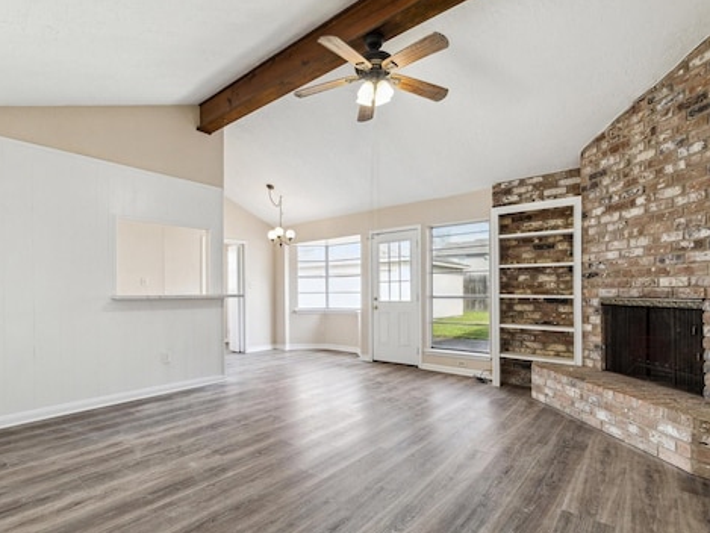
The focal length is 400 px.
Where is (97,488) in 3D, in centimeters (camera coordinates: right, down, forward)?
(-152, 131, 217)

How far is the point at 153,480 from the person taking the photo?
7.49 ft

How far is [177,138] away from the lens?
4474mm

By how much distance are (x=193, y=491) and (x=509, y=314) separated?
4.14 metres

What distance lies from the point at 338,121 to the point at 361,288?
9.63ft

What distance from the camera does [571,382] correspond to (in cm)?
378

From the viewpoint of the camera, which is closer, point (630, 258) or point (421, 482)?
point (421, 482)

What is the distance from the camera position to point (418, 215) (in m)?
6.03

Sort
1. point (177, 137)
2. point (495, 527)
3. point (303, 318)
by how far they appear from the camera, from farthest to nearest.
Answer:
point (303, 318) > point (177, 137) > point (495, 527)

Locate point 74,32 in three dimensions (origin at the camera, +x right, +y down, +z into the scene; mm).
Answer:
(-1771, -1468, 2433)

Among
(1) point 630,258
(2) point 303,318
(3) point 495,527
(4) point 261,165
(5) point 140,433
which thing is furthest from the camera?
(2) point 303,318

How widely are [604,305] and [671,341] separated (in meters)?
0.68

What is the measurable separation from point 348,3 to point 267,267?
18.4 ft

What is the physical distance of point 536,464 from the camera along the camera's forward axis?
2.71m

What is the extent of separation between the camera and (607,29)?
311 cm

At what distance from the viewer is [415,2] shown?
2.70m

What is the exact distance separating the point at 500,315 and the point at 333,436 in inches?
112

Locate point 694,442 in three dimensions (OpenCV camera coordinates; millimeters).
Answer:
(2128, 1124, 2644)

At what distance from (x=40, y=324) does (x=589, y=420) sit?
4.88 metres

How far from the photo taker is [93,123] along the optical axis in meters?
3.78

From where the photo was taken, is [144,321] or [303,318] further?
[303,318]

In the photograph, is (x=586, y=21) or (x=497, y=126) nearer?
(x=586, y=21)

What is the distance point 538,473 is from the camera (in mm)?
2569
